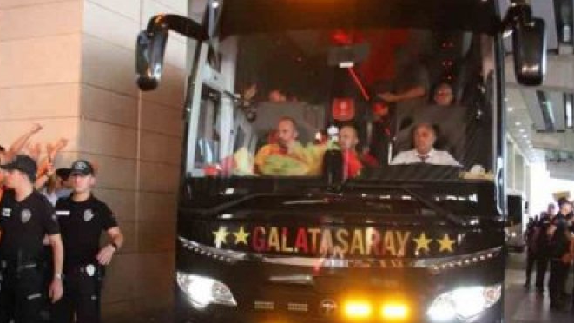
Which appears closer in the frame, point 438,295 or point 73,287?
point 438,295

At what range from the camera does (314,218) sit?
502 cm

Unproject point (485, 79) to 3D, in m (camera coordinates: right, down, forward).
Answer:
(1.40, -0.58, 5.40)

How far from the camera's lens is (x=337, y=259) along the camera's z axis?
497 centimetres

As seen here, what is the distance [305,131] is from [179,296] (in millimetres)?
1490

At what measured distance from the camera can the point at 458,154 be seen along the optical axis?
5.28 meters

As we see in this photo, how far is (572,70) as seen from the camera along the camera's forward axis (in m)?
23.0

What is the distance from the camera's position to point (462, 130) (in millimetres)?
5322

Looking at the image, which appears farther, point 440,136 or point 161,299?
point 161,299

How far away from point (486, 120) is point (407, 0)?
1073mm

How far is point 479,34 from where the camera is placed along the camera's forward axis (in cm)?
551

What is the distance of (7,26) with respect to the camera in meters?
9.18

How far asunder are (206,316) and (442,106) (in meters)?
2.22

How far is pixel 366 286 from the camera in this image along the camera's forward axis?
4957 mm

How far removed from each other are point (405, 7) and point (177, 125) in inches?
207

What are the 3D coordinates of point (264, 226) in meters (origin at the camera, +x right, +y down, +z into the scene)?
(-0.15, 0.44, 5.10)

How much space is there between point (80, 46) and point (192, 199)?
3914 millimetres

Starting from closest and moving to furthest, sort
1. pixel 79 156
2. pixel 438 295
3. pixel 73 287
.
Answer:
pixel 438 295 < pixel 73 287 < pixel 79 156

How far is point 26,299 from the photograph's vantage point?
5.51m

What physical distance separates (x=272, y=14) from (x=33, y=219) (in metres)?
2.35

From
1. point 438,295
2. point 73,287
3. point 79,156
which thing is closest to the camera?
point 438,295

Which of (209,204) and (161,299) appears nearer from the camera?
(209,204)

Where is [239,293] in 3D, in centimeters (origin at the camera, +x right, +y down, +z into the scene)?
(-33, 90, 512)
